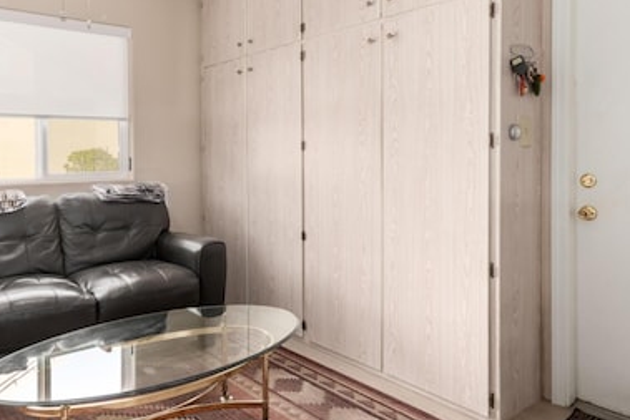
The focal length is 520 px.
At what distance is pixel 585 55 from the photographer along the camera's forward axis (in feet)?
8.41

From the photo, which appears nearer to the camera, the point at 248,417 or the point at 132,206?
the point at 248,417

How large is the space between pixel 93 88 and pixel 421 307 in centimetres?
269

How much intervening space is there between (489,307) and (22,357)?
2008 millimetres

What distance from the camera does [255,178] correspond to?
373cm

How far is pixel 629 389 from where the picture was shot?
8.59ft

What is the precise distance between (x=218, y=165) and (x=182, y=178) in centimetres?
35

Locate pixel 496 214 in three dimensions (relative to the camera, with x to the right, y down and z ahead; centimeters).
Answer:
(81, 1, 248)

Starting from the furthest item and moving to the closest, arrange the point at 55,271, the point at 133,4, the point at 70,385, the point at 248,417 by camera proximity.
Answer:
the point at 133,4 > the point at 55,271 > the point at 248,417 > the point at 70,385

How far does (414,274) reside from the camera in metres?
2.80

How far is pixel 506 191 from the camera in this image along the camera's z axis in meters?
2.49

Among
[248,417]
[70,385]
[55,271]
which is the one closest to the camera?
[70,385]

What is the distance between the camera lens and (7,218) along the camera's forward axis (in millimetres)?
3045

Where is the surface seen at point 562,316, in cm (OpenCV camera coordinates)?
(119, 50, 272)

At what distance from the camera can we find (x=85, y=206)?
3.35 meters

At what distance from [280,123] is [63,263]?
1.66 metres

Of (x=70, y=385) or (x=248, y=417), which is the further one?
(x=248, y=417)

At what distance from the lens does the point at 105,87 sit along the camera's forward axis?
12.1 ft

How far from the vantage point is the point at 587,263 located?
269 centimetres

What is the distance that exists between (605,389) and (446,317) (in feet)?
2.58

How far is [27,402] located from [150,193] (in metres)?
2.14

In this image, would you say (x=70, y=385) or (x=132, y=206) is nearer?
(x=70, y=385)

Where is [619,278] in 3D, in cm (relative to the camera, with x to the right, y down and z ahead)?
(139, 30, 260)
